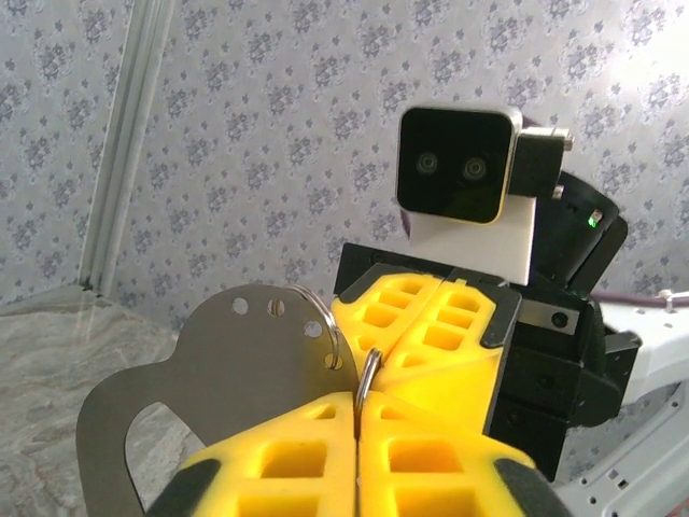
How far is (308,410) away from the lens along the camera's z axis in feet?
0.263

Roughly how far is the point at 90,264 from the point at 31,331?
21.8cm

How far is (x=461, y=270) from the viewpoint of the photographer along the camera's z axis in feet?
0.516

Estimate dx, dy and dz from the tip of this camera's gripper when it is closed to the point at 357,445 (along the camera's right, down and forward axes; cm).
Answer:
(0.0, -0.4, -2.3)

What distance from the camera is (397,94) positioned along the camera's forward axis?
0.652 meters

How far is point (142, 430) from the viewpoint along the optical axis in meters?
0.505

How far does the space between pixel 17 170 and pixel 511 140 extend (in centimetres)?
69.8

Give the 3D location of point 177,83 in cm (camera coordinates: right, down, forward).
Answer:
(-29.5, -30.0, 71.5)

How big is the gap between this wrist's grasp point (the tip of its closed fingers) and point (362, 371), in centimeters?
1.1

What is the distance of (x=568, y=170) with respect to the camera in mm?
625

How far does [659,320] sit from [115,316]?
73.5 centimetres

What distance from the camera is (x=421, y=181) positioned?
0.529 ft

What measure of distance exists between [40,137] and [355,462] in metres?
0.735

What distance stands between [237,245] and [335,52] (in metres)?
0.360

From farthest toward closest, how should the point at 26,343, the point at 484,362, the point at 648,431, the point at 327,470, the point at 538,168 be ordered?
the point at 26,343 > the point at 648,431 > the point at 538,168 > the point at 484,362 > the point at 327,470

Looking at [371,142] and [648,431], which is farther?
[371,142]

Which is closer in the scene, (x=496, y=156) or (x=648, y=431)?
(x=496, y=156)

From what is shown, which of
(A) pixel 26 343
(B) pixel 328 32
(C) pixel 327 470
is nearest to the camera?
(C) pixel 327 470

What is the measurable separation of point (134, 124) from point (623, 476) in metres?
0.833

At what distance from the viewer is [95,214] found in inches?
29.91

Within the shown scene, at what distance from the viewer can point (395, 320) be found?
122 mm

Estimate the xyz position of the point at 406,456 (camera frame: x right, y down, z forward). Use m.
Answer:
(0.010, 0.034, 0.072)

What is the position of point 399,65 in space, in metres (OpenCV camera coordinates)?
(0.077, -0.297, 0.644)

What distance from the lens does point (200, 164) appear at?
737 millimetres

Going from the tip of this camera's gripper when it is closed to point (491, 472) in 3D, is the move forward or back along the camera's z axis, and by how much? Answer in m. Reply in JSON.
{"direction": "back", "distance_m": 0.033}

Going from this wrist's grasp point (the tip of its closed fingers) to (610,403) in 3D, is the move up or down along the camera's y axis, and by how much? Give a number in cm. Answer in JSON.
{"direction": "down", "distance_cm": 5.1}

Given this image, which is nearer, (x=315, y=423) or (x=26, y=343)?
(x=315, y=423)
